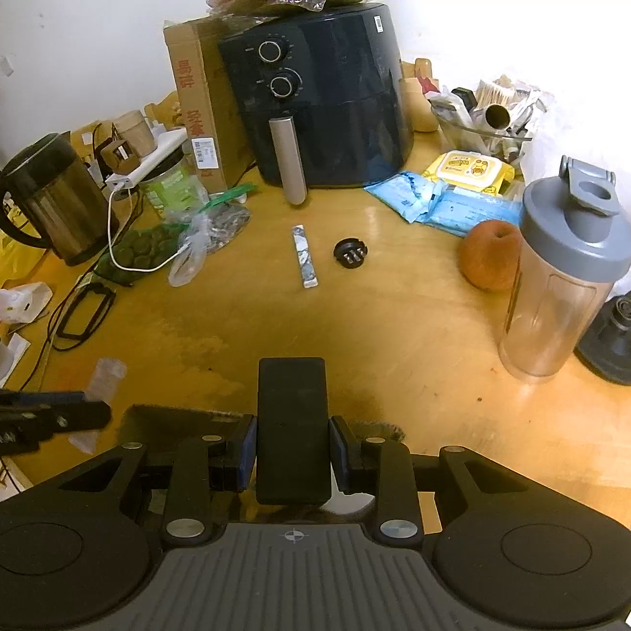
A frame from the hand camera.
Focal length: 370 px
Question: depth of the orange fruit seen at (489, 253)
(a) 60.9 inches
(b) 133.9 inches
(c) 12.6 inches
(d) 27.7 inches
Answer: (c)

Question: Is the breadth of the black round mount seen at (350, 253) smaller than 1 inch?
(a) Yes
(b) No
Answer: (b)

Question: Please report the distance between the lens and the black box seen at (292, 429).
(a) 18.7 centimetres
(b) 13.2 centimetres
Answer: (b)

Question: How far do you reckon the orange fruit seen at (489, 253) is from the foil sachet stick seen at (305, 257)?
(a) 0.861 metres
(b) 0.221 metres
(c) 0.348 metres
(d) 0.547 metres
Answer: (b)

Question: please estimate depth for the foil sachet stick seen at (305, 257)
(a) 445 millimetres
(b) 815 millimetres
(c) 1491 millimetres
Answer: (a)

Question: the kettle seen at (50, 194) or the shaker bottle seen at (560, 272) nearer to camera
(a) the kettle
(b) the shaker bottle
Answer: (b)

